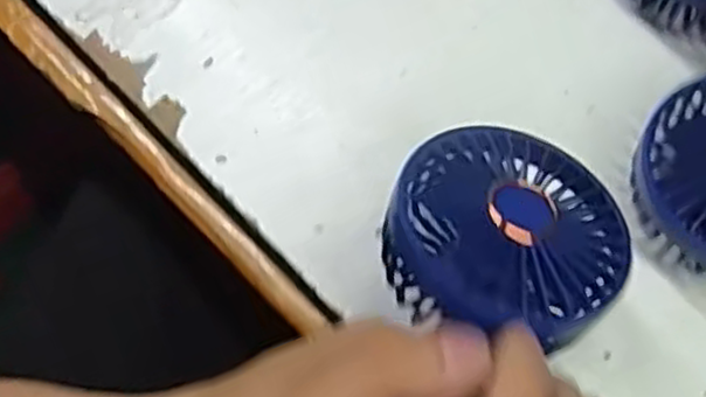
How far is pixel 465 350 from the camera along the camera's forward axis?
0.24m

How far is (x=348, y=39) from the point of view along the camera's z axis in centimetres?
42.5

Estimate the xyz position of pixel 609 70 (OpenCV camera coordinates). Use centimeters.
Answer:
(12.4, -6.2, 40.3)

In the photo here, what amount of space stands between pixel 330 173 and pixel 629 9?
167 mm

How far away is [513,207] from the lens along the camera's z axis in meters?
0.29

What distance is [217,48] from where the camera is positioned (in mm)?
428

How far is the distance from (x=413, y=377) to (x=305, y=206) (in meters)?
0.17

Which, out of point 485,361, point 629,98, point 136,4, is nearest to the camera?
point 485,361

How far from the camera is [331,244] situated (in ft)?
1.27

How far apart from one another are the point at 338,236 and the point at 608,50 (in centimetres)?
16.0

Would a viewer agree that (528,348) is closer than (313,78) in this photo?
Yes

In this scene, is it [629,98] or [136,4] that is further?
[136,4]

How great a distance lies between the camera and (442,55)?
0.42 meters

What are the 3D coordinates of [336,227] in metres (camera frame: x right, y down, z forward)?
(-0.007, 0.013, 0.390)

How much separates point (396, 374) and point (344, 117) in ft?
0.63

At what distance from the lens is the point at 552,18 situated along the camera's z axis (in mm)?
417

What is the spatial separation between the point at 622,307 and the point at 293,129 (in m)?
0.17

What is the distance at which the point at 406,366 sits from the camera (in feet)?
0.81

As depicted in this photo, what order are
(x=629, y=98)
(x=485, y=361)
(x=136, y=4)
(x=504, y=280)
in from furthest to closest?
(x=136, y=4)
(x=629, y=98)
(x=504, y=280)
(x=485, y=361)

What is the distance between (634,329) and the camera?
1.184ft

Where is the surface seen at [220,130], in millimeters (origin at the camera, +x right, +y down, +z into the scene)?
(-63, -32, 414)

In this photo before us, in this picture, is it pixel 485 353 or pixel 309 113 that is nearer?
pixel 485 353

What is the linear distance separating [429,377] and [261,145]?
19.7cm
